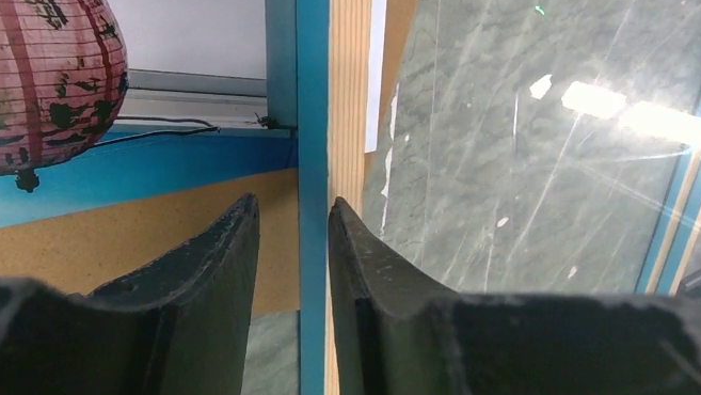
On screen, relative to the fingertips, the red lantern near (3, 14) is higher.
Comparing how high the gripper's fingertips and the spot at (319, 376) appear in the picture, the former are higher.
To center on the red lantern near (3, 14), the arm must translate left.
